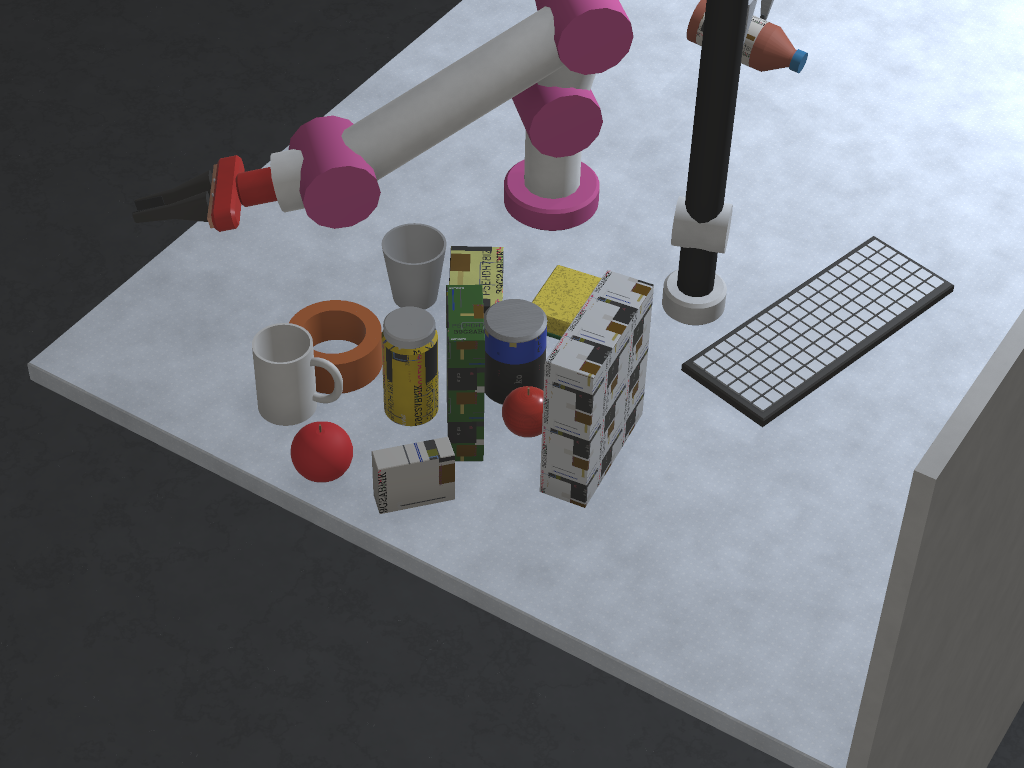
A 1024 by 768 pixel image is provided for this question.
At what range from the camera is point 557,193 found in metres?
2.557

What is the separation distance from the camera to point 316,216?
2404 millimetres

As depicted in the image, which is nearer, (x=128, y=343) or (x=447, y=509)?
(x=447, y=509)

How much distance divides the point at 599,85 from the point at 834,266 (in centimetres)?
49.1

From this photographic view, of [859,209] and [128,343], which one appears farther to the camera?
[859,209]

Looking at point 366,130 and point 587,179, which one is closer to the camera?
point 366,130

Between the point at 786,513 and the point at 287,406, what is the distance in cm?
57.9

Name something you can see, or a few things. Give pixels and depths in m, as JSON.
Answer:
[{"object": "jar", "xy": [410, 366], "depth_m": 2.236}, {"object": "mug", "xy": [289, 374], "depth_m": 2.252}]

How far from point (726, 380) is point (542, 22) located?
48.3cm

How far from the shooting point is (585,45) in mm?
2388

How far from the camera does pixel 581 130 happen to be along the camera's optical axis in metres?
2.476

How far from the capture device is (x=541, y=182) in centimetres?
254.7

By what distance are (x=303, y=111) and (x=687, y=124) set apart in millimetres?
1451

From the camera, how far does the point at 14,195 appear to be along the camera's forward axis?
149.90 inches

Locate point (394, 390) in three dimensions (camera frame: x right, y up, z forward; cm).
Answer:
(-13.4, -0.7, 226.9)

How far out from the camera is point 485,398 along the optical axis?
234.6cm

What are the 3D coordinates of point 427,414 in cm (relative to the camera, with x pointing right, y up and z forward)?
(-9.7, -3.5, 229.9)

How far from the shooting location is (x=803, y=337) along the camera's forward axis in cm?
241.2
